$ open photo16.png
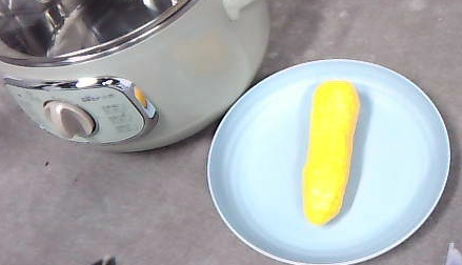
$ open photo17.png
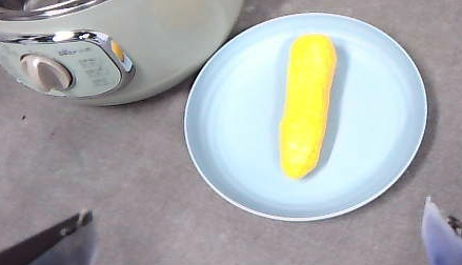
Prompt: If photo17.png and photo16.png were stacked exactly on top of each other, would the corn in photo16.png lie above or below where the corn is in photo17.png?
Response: Below.

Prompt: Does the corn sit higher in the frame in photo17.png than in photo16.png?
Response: Yes.

